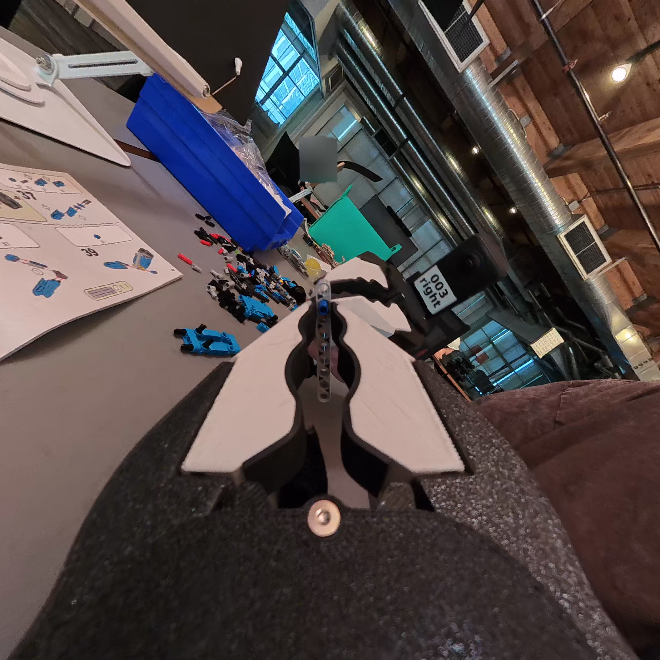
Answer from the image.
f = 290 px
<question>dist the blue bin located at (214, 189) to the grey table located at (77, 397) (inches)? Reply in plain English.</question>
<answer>Approximately 16.7 inches.</answer>
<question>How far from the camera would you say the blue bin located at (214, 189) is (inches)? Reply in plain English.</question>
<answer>18.7 inches or so.</answer>
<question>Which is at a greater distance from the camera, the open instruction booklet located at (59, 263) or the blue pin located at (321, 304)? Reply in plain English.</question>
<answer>The open instruction booklet is deeper.</answer>
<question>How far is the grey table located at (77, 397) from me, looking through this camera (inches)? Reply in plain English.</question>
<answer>Around 5.9 inches.</answer>
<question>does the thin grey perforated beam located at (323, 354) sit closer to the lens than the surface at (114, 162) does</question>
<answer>Yes</answer>
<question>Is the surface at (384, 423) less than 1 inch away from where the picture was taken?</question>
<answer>No</answer>
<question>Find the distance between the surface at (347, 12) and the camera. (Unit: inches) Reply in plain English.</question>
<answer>Somewhere near 167.3 inches.</answer>
